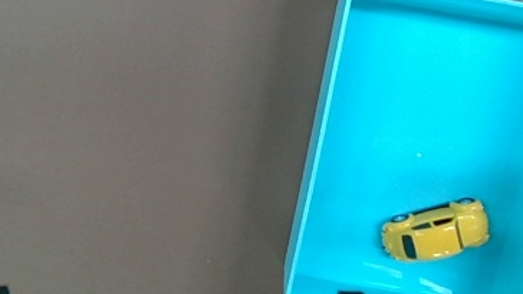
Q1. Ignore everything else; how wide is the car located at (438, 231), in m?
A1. Maybe 0.051 m.

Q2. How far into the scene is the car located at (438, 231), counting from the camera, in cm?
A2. The depth is 54.4 cm.

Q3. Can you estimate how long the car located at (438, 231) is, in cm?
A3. I'd guess 10.4 cm.

